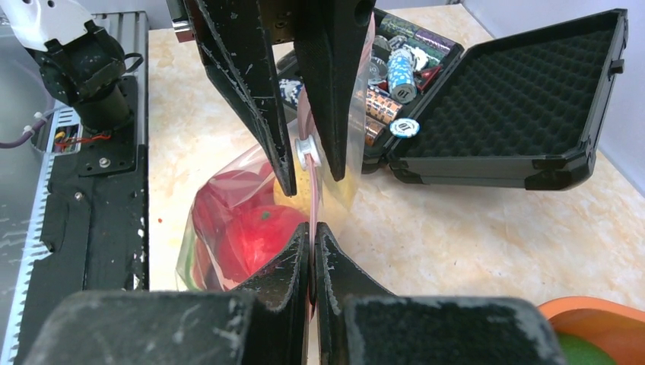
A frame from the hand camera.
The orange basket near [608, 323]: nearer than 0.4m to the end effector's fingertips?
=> Yes.
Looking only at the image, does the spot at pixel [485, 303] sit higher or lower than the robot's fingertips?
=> Lower.
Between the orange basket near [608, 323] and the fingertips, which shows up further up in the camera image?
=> The fingertips.
